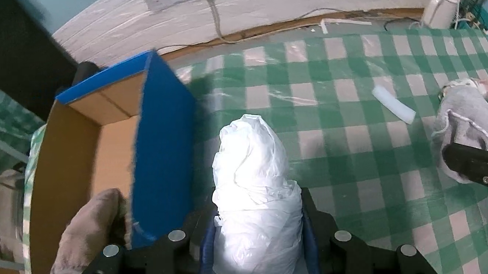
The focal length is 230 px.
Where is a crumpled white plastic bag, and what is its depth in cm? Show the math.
Position in the image: (256, 192)
Opposite edges: (213, 221), (302, 209)
Size in the image = √((302 − 213)² + (221 − 209)²) = 90 px
Physical size ≈ 4.0 cm
Depth = focal length × physical size / size in the image = 230 × 4.0 / 90 = 10.2 cm
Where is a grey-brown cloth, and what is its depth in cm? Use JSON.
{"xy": [86, 236], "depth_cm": 16.8}
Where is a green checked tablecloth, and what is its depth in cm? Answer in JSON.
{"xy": [351, 107], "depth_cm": 27.6}
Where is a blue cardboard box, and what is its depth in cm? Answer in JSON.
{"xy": [164, 144], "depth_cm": 21.4}
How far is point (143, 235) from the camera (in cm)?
14.9
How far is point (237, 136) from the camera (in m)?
0.104
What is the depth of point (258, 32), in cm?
86.3
